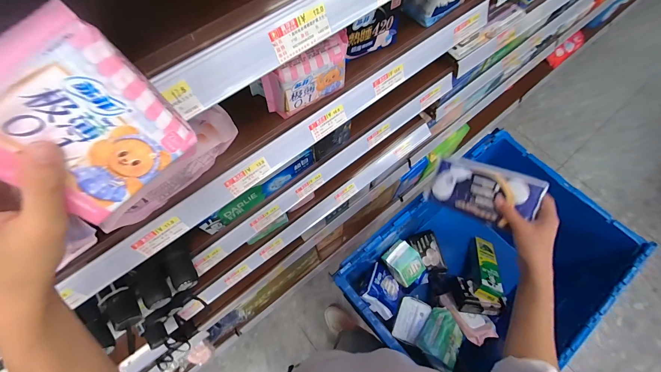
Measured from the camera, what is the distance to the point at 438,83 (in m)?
0.683

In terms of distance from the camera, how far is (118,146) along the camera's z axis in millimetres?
196

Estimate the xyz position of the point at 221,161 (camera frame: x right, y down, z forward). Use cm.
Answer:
(-15.2, -3.4, 41.0)

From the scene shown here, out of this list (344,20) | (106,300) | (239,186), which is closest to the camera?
(344,20)

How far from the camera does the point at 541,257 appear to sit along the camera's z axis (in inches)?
17.51

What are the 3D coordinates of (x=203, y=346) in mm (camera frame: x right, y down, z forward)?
(-458, 581, 1062)

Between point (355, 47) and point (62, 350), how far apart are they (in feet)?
1.534

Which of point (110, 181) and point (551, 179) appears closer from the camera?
point (110, 181)

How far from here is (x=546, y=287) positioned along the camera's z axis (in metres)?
0.429

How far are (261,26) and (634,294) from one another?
1986 millimetres

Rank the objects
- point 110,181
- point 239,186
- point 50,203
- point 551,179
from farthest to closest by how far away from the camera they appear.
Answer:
point 551,179 > point 239,186 > point 110,181 > point 50,203

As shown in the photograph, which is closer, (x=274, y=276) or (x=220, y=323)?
(x=274, y=276)

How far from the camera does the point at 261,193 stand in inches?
21.37

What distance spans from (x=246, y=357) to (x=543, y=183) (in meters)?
1.429

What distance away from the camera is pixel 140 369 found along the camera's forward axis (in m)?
0.918

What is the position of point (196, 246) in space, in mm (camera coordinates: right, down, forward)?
(-246, 111, 537)

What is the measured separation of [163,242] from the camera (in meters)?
0.395

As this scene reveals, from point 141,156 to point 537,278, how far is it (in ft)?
1.738

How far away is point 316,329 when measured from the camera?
1.388 metres

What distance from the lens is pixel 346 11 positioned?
0.963 feet

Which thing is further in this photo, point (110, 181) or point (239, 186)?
point (239, 186)

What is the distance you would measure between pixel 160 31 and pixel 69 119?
31.7cm

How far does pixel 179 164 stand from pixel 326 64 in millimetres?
216
